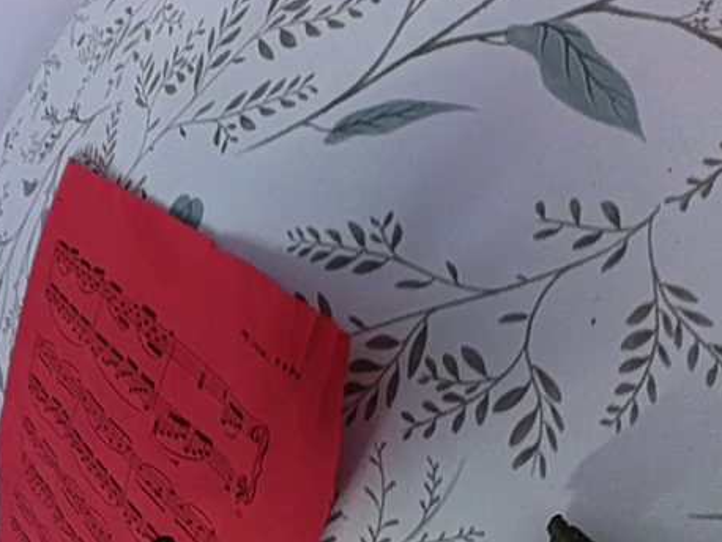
<question>Compute the depth of the spot at (513, 175) in camera coordinates. Answer in m. A rough figure will do.</question>
<answer>0.11</answer>
<question>How far does the spot at (46, 55) lie from the point of view of this shot, in m? A rough figure will do.</question>
<answer>0.29</answer>
<question>How far away from the viewer does the spot at (78, 446) sit, in m? A rough figure will do.</question>
<answer>0.19</answer>
